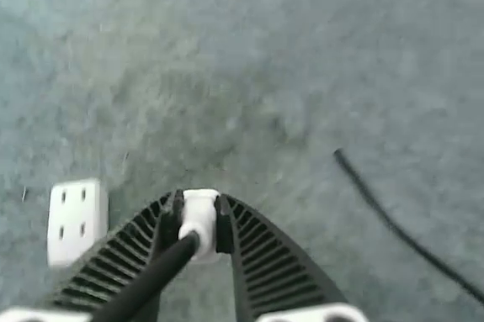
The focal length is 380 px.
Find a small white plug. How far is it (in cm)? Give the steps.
Position in the image: (200, 223)
Endpoints: (180, 224), (216, 226)
Apparent size = √((216 − 180)² + (226 − 224)²) = 36 px
Physical size ≈ 1.1 cm
Depth = focal length × physical size / apparent size = 380 × 1.1 / 36 = 11.6 cm
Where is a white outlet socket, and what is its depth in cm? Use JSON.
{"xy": [77, 221], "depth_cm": 22.4}
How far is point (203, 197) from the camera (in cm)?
12.7
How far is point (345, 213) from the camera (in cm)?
24.7
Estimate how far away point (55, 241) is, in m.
0.22
